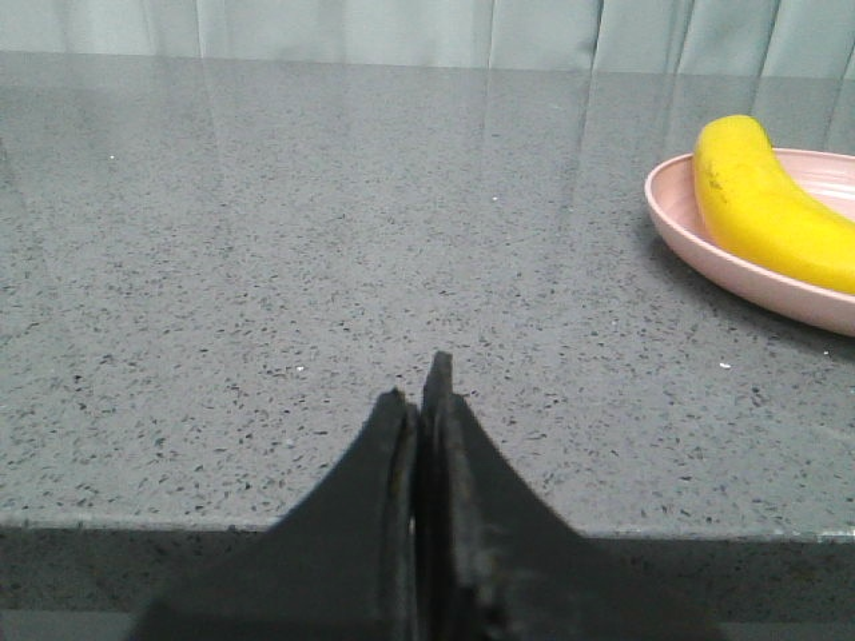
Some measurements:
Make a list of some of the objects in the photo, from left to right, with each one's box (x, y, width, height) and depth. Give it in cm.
- pink plate: [645, 148, 210, 189], 35.1 cm
- yellow banana: [693, 115, 162, 179], 29.2 cm

